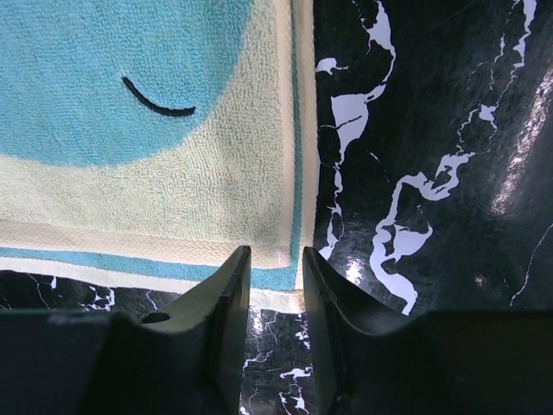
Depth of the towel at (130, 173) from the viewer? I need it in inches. Somewhere near 6.2 in.
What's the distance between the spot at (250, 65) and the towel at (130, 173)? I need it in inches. About 3.1 in.
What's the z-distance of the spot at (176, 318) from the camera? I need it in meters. 0.073 m from the camera.
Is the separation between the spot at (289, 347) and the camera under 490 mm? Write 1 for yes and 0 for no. 1
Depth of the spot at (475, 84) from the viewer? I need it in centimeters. About 11.0 cm.
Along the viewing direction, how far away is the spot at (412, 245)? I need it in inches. I'd say 5.9 in.
